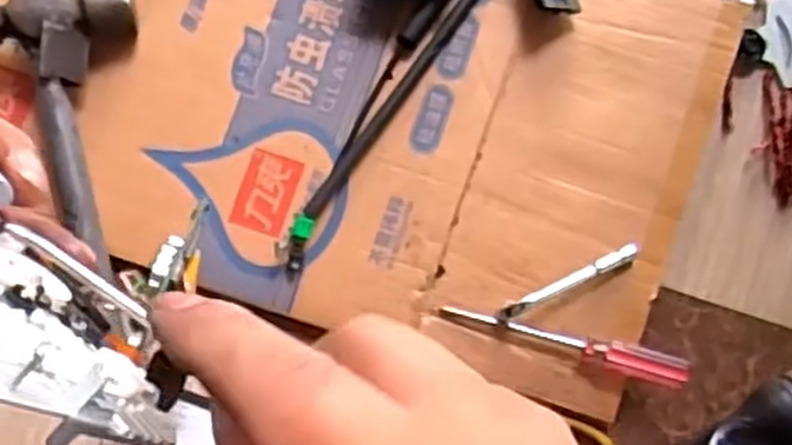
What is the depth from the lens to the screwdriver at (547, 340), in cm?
68.8
